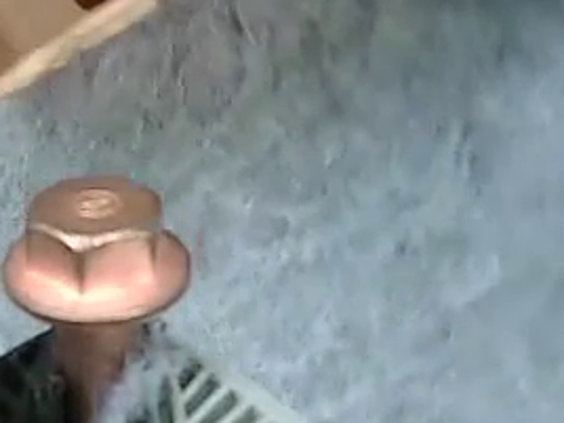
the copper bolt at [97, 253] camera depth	102 millimetres
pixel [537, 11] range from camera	191 millimetres
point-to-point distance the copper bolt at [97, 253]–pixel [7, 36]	100 millimetres
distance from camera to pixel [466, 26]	192 millimetres
